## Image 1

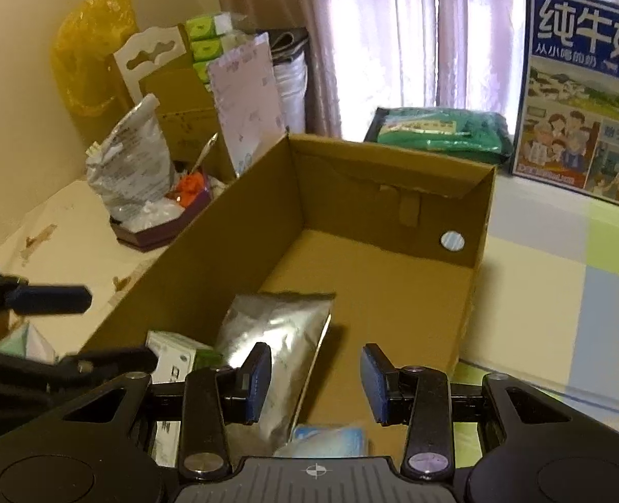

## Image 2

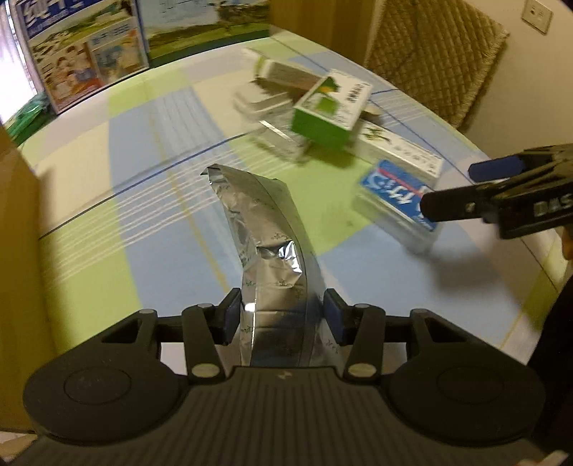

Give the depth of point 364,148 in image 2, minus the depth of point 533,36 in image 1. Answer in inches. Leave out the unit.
-3.3
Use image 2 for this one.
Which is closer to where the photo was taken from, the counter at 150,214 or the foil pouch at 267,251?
foil pouch
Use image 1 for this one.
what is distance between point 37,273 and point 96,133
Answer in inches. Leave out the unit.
24.4
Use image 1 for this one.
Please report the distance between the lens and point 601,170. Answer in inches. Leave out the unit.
16.1
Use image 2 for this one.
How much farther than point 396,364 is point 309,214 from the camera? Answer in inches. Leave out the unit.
2.9
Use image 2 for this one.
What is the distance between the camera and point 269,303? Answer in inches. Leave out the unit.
4.8
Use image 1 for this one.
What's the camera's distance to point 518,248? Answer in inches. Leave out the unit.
15.8
